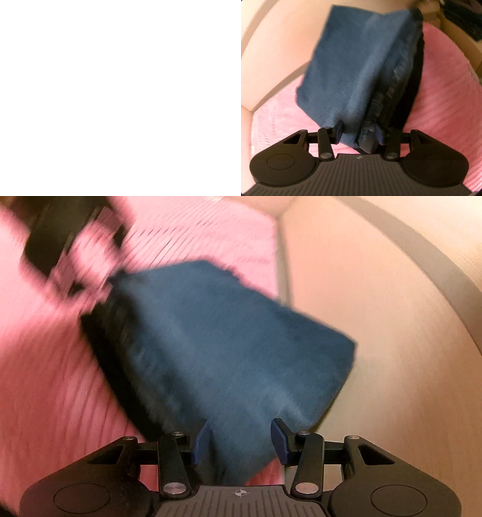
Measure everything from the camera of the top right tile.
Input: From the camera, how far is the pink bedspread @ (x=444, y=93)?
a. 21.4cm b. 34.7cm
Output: a
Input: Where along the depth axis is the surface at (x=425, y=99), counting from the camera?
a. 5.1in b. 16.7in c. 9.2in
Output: c
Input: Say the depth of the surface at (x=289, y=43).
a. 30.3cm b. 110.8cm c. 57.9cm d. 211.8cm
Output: a
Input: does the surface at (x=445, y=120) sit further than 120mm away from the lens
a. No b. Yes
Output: b
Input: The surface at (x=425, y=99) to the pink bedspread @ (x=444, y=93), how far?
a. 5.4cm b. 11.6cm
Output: a
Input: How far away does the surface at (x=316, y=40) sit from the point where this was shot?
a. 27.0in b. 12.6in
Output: b
